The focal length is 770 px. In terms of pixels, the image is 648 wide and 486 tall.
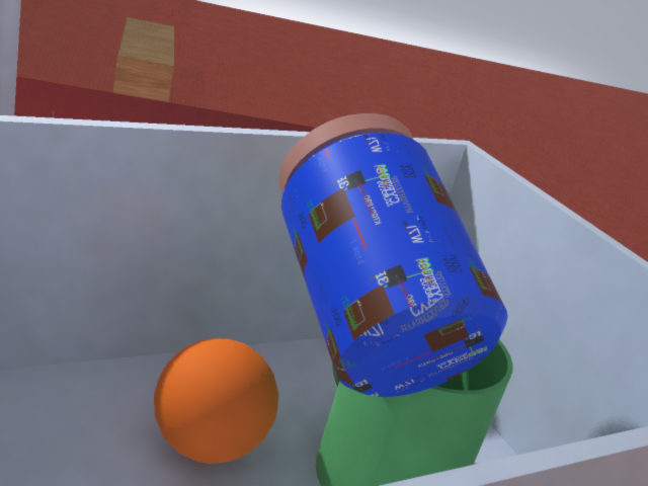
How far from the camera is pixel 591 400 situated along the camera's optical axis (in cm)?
47.8

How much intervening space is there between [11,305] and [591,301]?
1.162ft

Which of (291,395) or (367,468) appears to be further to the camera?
(291,395)

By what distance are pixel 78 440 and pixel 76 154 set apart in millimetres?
166

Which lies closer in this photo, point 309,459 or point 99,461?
point 99,461

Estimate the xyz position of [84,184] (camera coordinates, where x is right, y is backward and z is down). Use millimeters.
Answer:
(-140, -451, -34)

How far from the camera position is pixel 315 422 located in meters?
0.52

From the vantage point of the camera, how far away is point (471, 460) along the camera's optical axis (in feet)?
1.44

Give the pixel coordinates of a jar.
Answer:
[386, 258]

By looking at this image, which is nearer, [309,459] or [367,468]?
[367,468]

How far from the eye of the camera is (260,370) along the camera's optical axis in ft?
1.45

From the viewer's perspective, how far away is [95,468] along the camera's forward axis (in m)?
0.44

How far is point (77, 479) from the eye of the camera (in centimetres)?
42.6

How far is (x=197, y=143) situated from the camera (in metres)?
0.47

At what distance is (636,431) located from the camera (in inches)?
11.61

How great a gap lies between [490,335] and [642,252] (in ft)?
8.21

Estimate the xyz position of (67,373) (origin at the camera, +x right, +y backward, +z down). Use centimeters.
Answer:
(-16.6, -50.0, 8.4)

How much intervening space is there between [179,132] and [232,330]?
16.4 centimetres
